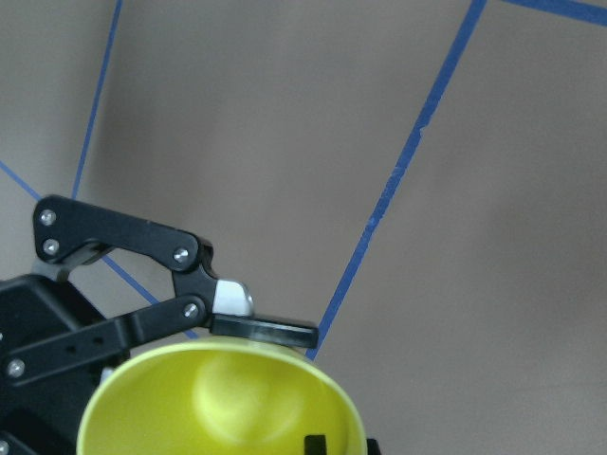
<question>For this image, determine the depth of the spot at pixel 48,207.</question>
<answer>approx. 15.5 centimetres</answer>
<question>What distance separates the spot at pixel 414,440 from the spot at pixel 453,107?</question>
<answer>approx. 26.4 centimetres</answer>
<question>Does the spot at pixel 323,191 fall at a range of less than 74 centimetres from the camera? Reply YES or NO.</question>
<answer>YES</answer>
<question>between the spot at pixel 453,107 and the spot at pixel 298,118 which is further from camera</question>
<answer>the spot at pixel 298,118</answer>
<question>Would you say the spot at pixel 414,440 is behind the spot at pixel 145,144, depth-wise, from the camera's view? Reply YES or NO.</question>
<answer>NO</answer>
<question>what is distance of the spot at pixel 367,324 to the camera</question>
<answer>approx. 37.1 centimetres</answer>
